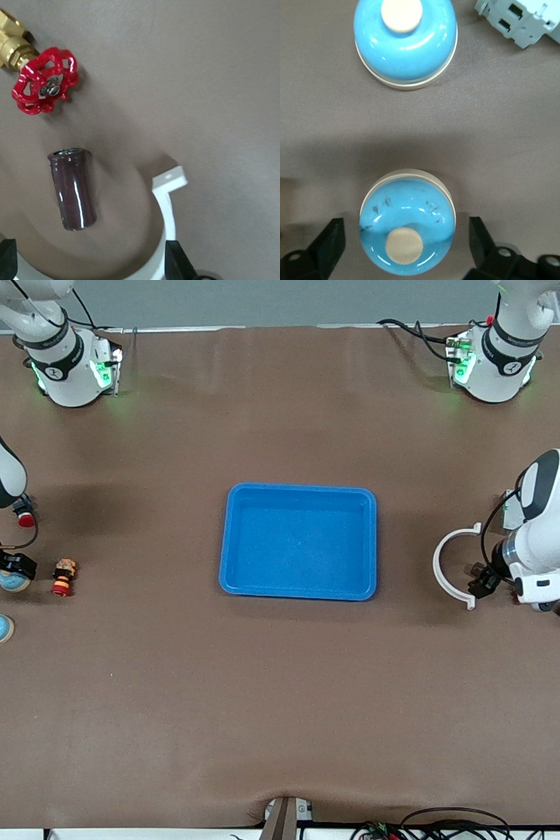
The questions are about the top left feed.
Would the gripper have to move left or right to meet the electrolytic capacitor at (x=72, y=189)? left
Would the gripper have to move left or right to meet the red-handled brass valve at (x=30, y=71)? left
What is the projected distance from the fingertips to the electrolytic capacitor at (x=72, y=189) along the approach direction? about 1.3 in
